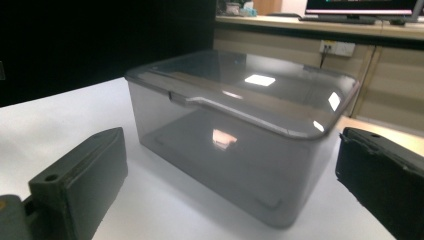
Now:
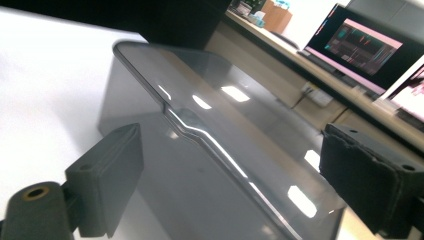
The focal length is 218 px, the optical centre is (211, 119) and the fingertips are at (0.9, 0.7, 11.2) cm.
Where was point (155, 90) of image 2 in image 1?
[160, 88]
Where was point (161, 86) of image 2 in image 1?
[165, 83]
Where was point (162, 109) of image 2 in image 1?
[169, 97]
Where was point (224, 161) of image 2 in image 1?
[227, 111]
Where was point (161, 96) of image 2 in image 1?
[166, 89]
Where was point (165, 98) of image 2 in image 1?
[169, 89]
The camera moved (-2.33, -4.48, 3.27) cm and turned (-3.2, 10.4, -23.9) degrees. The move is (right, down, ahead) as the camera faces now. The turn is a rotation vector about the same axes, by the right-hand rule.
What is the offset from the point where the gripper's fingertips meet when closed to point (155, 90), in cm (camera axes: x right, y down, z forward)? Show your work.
In image 1: (160, 88)
Lens distortion: small
With the camera's turn undone = (160, 88) rotated by (3.2, -10.4, 23.9) degrees = (137, 46)
Shift in y = 46 - 90 = -44 px
Pixels from centre = 46 - 119 = -73 px
Depth = (focal length × move down - pixels from centre × move ahead) / shift = (218 × (-4.48) - (-73) × 3.27) / (-44) = (-976.64 - (-238.71)) / (-44) = -737.93 / (-44) = 16.8 cm
Right of the camera = (x - centre x) × depth / focal length = (155 - 211) × 16.8 / 218 = -4.3 cm
Down from the camera = (y - centre y) × depth / focal length = (90 - 119) × 16.8 / 218 = -2.2 cm
Offset = (right, down, depth) - fingertips = (-4.3, -2.2, 16.8) - (0.9, 0.7, 11.2) = (-5.2, -2.9, 5.6) cm
Would the fingertips close on that exact spot? no
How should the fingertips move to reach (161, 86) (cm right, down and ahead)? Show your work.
In image 1: (165, 83)
Lens distortion: small
With the camera's turn undone = (165, 83) rotated by (3.2, -10.4, 23.9) degrees = (145, 43)
Shift in y = 43 - 86 = -43 px
Pixels from centre = 43 - 119 = -76 px
Depth = (focal length × move down - pixels from centre × move ahead) / shift = (218 × (-4.48) - (-76) × 3.27) / (-43) = (-976.64 - (-248.52)) / (-43) = -728.12 / (-43) = 16.9 cm
Right of the camera = (x - centre x) × depth / focal length = (161 - 211) × 16.9 / 218 = -3.9 cm
Down from the camera = (y - centre y) × depth / focal length = (86 - 119) × 16.9 / 218 = -2.6 cm
Offset = (right, down, depth) - fingertips = (-3.9, -2.6, 16.9) - (0.9, 0.7, 11.2) = (-4.8, -3.3, 5.7) cm
Would the fingertips close on that exact spot? no
